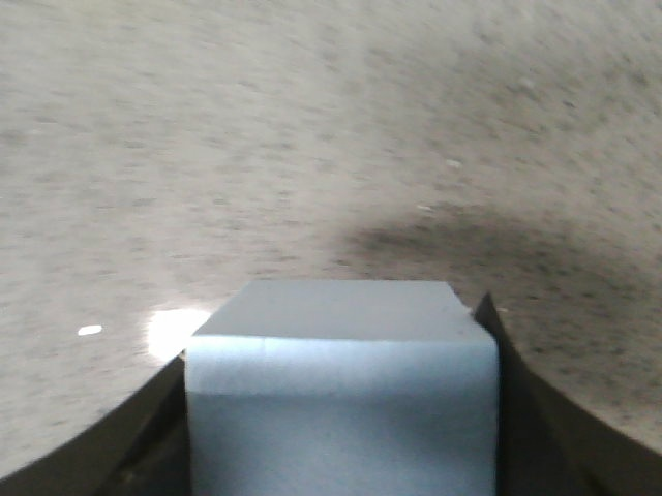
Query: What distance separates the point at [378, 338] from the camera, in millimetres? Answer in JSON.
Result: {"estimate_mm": 90}
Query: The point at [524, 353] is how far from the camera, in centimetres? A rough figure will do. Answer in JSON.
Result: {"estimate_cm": 20}
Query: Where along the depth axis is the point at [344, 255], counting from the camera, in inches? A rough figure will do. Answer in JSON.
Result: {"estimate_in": 8}
